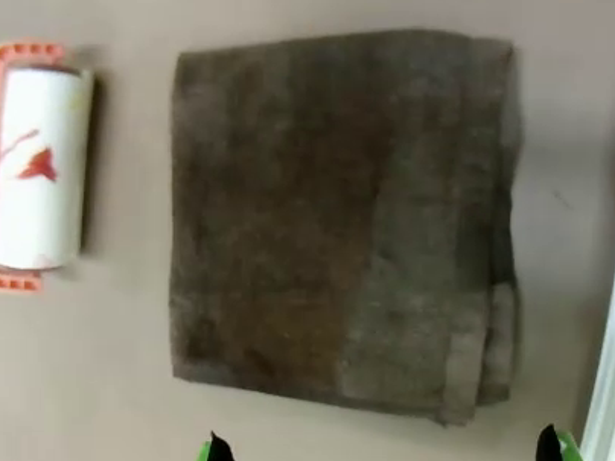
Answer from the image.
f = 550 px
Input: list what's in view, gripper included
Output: folded cloth, white cylindrical object with orange ends, pale strip at right edge, green and black gripper tips
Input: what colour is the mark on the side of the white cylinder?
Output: Red
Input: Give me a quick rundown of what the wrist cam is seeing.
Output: A folded dark brown-grey cloth lies flat on a pale surface. To its left, partly cut off, is a white cylinder with a red mark and orange pieces at its ends. Green and black tips show at the bottom edge, probably the gripper's fingers, and a whitish strip runs up the right edge.
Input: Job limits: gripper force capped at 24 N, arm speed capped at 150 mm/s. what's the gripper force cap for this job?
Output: The gripper force is capped at 24 N.
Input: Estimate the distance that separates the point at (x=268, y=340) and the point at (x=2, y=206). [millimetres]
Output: 158 millimeters
